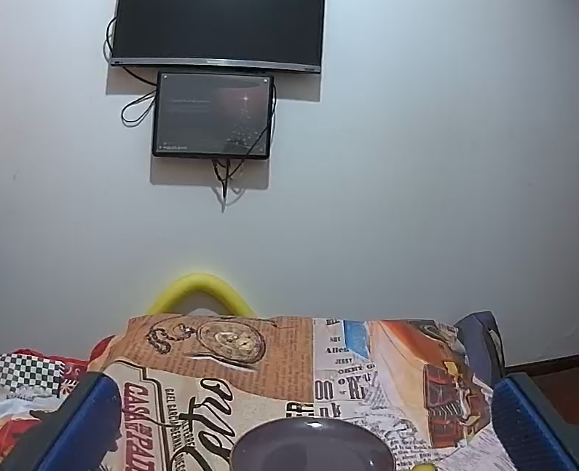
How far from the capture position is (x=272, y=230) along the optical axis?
159.5 centimetres

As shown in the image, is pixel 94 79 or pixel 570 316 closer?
pixel 94 79

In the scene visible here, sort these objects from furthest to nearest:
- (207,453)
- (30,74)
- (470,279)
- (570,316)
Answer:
(570,316), (470,279), (30,74), (207,453)

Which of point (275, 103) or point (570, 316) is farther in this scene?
point (570, 316)

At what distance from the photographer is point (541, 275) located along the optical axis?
1852 mm

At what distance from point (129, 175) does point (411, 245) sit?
108.4 cm

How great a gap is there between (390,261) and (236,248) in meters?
0.591

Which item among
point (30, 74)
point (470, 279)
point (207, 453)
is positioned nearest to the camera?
point (207, 453)

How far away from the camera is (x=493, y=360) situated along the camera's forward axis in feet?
5.088

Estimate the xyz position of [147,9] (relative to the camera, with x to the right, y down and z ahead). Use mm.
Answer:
(-488, -770, 1334)

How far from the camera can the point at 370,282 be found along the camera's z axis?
1.693 metres

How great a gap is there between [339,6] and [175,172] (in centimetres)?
85.8

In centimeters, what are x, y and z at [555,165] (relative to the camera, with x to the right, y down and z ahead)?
(121.6, -32.9, 178.4)

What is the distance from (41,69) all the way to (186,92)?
1.881 ft

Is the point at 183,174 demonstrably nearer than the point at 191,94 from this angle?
No

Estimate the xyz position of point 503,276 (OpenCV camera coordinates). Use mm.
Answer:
(941, 178, 1810)

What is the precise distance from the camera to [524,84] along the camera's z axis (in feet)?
5.571

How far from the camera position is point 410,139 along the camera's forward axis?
1640 millimetres

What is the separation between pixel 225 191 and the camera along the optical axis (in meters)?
1.548

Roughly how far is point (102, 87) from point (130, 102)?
123 millimetres

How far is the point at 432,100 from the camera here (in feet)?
5.354

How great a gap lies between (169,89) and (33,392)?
1.009 m

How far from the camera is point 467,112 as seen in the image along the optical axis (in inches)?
65.60
